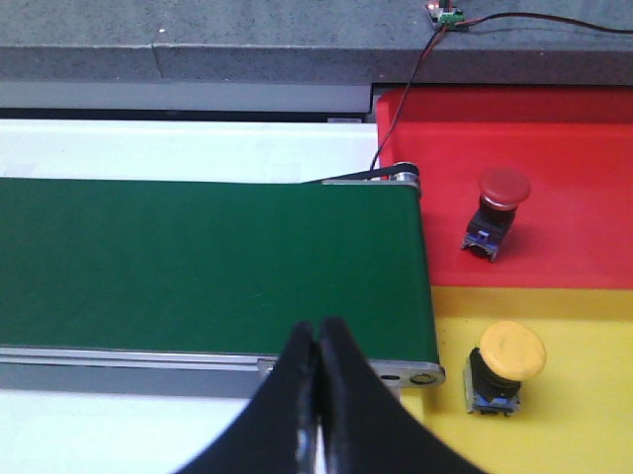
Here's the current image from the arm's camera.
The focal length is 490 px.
**Question:** Okay, the spot at 119,59 versus the spot at 395,309: which one's closer to the camera?
**Answer:** spot at 395,309

**Question:** Depth of the spot at 246,247 from the viewer (millimeters)? A rough figure will do. Just the number.
**Answer:** 353

**Question:** Judge whether the spot at 324,364 lies more than 50 millimetres away from the camera. Yes or no?
**Answer:** Yes

**Question:** Work out which of the spot at 608,276 and the spot at 563,17 is closer to the camera.
**Answer:** spot at 608,276

**Question:** What's the distance to the spot at 610,64 from the camera position (millimeters)? A rough figure will do. Just the number.
**Answer:** 470

**Question:** The spot at 246,247 is how far from the spot at 395,309 (millimeters)? A rough figure will do. Just the number.
**Answer:** 114

**Question:** I'd like to know the distance between the spot at 563,17 and the spot at 324,364. In millimeters, please. A rough figure will do. Just the number.
**Answer:** 532

